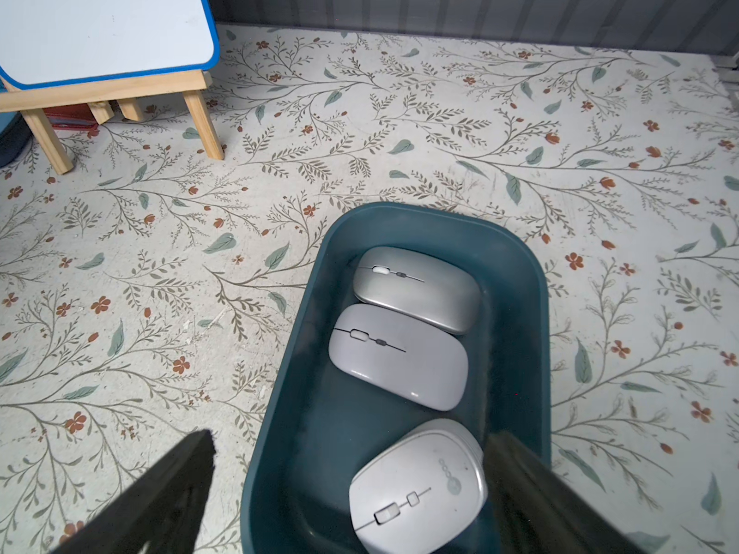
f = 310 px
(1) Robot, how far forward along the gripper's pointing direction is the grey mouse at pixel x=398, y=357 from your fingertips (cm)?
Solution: 12.3
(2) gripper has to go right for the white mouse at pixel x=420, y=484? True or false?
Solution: True
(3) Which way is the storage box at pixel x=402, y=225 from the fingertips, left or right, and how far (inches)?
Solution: right 1.6
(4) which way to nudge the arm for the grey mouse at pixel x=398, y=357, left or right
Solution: right
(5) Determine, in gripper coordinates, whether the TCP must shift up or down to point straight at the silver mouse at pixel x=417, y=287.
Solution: down
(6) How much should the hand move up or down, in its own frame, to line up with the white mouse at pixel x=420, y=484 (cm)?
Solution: down 11.2
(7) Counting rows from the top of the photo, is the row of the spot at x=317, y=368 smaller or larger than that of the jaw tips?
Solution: Smaller
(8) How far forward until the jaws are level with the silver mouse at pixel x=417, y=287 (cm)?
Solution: 16.6
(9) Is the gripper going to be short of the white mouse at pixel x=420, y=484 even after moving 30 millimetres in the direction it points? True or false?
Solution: True
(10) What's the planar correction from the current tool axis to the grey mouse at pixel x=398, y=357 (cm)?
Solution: right 3.3, down 7.2
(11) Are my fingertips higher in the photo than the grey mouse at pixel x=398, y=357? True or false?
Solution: False
